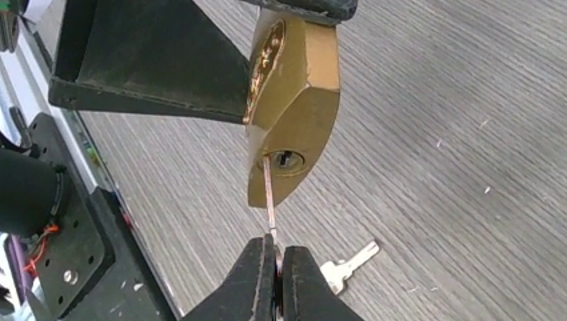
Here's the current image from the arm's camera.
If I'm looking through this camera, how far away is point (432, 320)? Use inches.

About 9.8 in.

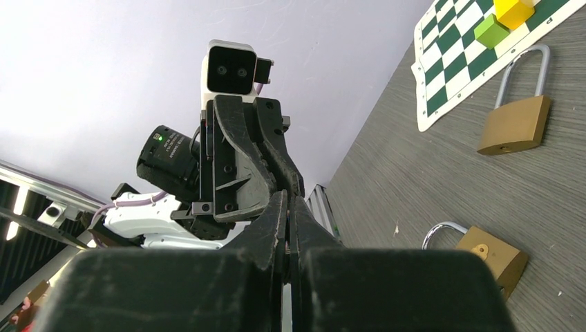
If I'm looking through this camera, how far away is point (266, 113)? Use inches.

About 9.5 in.

